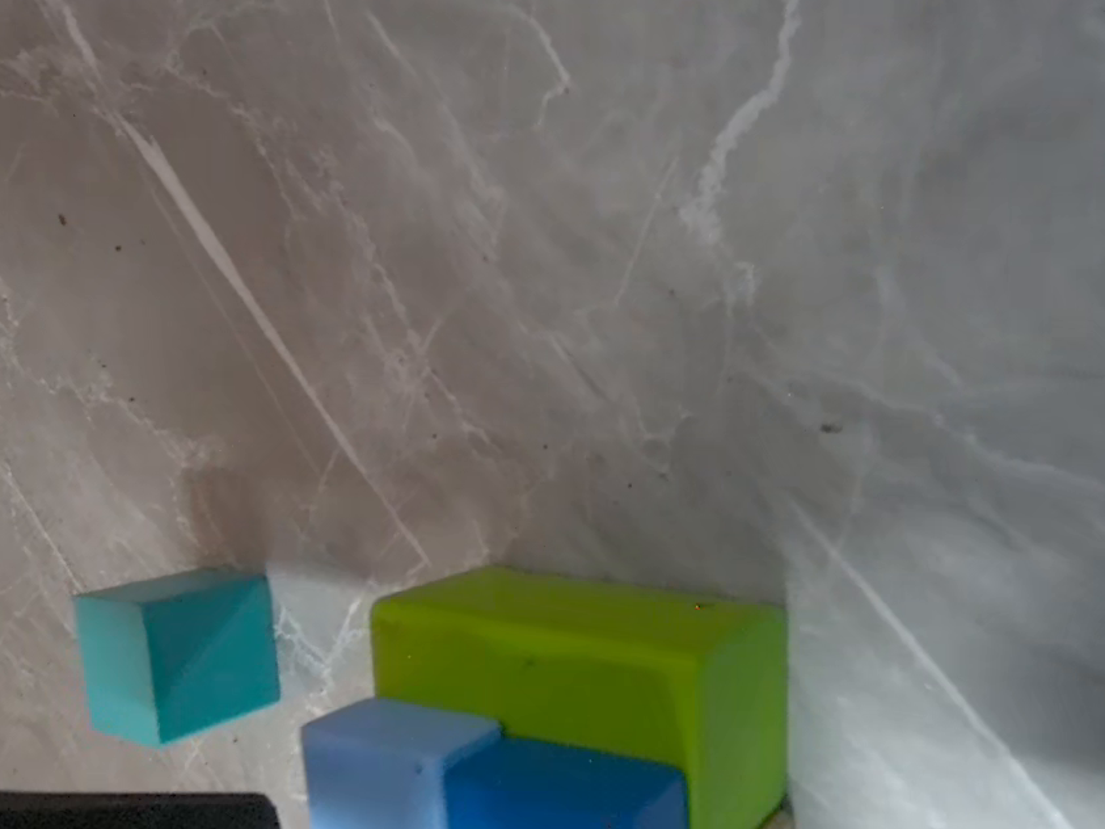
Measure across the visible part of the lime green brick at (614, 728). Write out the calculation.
Physical size ≈ 5.7 cm
Edge pixels: (417, 704), (787, 750)
Size in pixels = √((787 - 417)² + (750 - 704)²) = 373 px
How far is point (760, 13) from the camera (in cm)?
12.5
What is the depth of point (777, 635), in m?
0.132
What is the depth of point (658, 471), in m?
0.144
